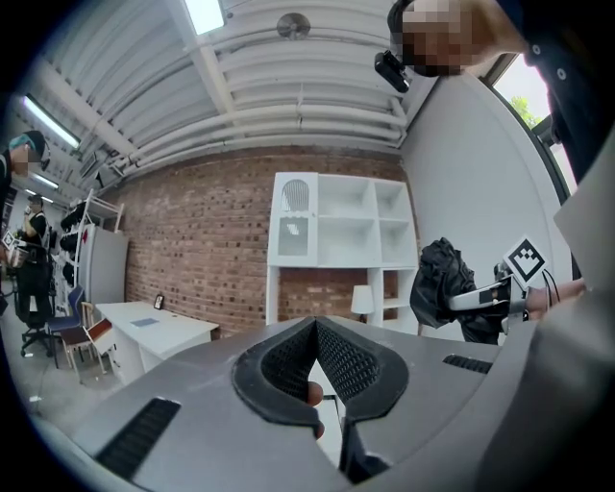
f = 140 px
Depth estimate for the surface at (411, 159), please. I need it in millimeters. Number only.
1227
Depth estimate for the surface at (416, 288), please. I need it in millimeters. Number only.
251
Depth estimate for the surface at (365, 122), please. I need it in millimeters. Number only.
1084
